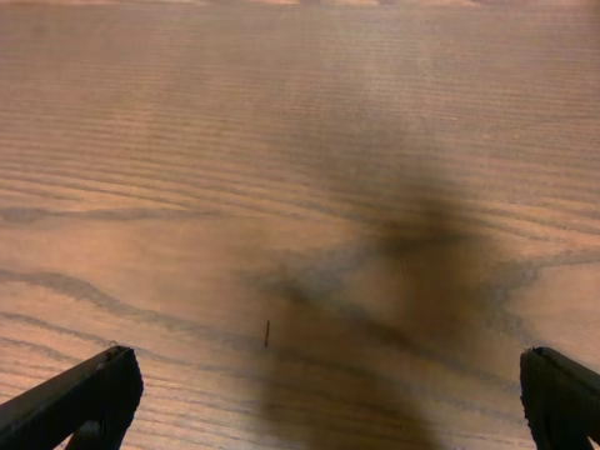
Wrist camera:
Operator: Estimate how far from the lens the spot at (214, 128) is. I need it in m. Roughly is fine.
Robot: Around 0.27 m.
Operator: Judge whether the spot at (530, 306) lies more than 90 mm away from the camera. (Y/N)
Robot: Y.
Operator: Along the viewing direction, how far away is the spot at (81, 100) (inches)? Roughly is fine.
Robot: Around 12 in.
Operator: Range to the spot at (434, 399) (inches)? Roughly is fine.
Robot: Around 7 in.
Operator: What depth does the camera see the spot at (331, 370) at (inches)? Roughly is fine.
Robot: Around 8 in.
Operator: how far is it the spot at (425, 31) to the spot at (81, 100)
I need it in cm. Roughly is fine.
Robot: Around 25 cm.
